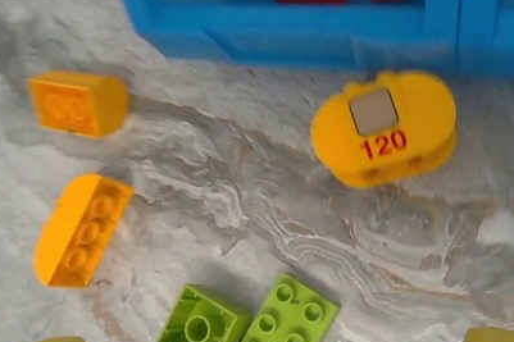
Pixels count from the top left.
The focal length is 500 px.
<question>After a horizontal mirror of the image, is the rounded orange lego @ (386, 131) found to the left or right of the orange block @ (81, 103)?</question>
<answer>left</answer>
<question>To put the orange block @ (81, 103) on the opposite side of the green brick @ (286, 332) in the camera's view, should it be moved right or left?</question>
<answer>right</answer>
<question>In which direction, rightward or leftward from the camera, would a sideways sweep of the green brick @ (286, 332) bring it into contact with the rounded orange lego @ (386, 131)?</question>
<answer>rightward</answer>
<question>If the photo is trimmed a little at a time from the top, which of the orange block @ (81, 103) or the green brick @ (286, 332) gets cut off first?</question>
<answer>the orange block</answer>
